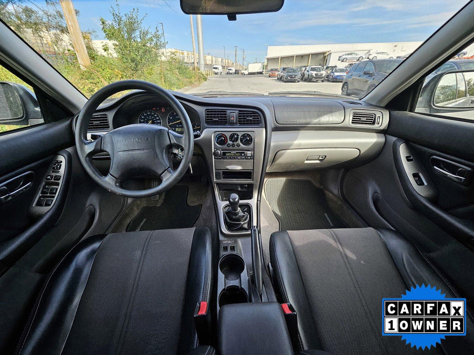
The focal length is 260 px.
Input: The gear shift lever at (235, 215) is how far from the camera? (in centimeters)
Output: about 101.6 centimetres
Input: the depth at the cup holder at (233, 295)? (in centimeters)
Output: about 77.4 centimetres
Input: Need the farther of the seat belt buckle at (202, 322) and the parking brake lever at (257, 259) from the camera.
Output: the parking brake lever
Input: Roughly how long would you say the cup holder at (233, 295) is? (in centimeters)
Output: about 8.1 centimetres
